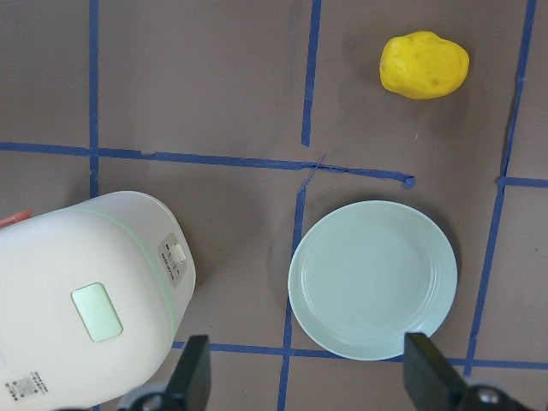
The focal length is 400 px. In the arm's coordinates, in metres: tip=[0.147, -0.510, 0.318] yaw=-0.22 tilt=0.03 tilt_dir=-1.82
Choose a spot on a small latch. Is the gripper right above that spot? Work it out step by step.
Small latch: pixel (176, 255)
Spot straight below the gripper: (287, 221)
Error right in the image ≈ -0.113 m
Error up in the image ≈ -0.019 m
Image right, in the arm's axes = (cos(yaw), sin(yaw)) = (cos(-0.22), sin(-0.22)) = (0.976, -0.218)
Image up, in the arm's axes = (-sin(yaw), cos(yaw)) = (0.218, 0.976)
Move = error right × image right + error up × image up = -0.113 × (0.976, -0.218) + (-0.019) × (0.218, 0.976) = (-0.114, 0.006) m
Goal = tip + move = (0.147, -0.510) + (-0.114, 0.006) = (0.033, -0.504) m
Length of the move = √((-0.114)² + 0.006²) = 0.114 m
Lined up (within 0.02 m)? 0.114 ≥ 0.02, so no
